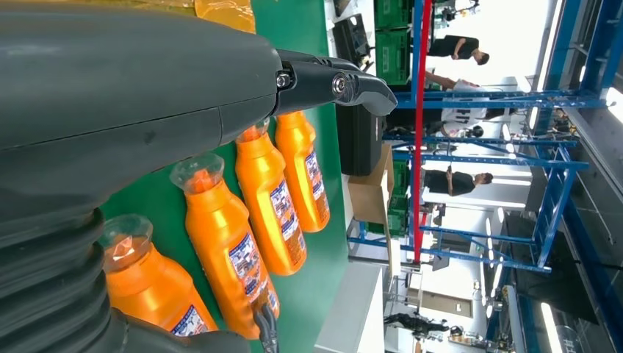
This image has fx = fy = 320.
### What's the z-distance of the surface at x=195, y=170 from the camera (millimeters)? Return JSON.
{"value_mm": 376}

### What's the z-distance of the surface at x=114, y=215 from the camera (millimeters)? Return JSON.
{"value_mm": 312}

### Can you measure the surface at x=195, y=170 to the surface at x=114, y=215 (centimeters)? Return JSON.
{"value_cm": 9.7}

